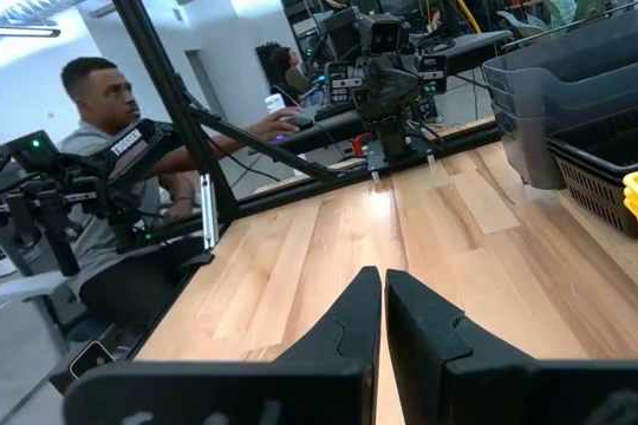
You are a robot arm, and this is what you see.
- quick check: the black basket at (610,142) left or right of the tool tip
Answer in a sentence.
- Pretty sure it's right.
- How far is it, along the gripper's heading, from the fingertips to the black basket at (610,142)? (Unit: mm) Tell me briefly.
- The black basket at (610,142): 308 millimetres.
